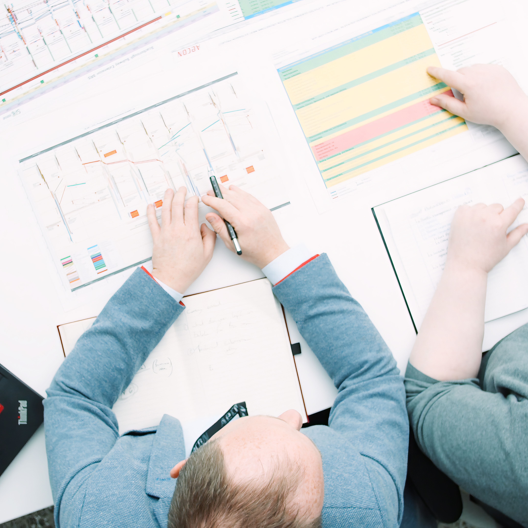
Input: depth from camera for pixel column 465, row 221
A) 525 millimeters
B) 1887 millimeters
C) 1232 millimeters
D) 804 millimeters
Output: D
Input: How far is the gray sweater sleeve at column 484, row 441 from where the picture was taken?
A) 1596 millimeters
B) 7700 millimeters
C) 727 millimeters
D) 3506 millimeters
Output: C
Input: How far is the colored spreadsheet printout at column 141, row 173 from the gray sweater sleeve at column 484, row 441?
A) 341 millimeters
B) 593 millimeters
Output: B
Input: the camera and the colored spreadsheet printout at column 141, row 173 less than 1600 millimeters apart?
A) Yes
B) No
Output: A
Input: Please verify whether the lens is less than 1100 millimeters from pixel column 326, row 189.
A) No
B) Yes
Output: B
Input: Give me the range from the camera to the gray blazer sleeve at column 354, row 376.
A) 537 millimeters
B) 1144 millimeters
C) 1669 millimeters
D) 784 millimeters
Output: D
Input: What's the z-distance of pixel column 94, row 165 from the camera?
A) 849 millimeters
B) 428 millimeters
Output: A
